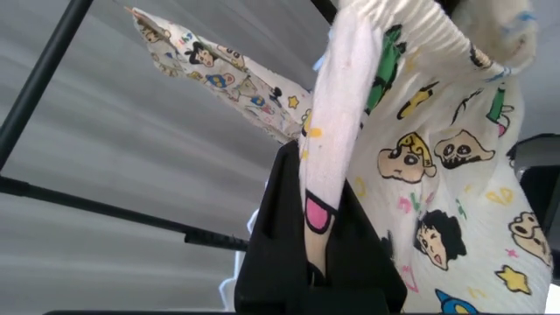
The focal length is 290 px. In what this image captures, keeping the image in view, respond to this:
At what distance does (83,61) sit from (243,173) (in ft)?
2.69

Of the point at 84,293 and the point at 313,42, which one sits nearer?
the point at 84,293

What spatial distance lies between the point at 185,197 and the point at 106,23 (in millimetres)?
747

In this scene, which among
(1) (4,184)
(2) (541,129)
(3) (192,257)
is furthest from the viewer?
(3) (192,257)

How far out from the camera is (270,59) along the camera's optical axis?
1.40 metres

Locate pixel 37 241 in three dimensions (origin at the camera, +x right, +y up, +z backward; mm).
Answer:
(-820, -277, -947)

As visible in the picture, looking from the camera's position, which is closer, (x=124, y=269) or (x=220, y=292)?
(x=124, y=269)

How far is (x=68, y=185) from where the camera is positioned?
0.99m

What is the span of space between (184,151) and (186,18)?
539 mm

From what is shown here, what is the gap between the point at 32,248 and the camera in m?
0.94

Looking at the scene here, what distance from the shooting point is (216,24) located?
117.9 centimetres

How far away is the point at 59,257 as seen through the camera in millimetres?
994

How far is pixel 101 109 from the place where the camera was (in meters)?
1.01

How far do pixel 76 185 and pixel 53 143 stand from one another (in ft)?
0.54

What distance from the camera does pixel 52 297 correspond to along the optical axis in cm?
99.0

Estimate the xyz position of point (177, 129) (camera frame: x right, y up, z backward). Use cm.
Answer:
(-43.3, 12.8, -120.1)

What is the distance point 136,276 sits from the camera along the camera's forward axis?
3.905ft

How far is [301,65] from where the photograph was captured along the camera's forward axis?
5.069 feet

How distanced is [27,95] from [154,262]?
1.00 m

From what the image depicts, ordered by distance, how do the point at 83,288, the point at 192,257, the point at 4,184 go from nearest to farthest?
the point at 4,184, the point at 83,288, the point at 192,257

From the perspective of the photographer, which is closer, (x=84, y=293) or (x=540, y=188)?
(x=540, y=188)

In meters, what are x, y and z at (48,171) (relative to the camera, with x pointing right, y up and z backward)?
(-0.773, -0.040, -0.936)

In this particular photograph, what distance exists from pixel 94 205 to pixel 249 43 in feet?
3.34
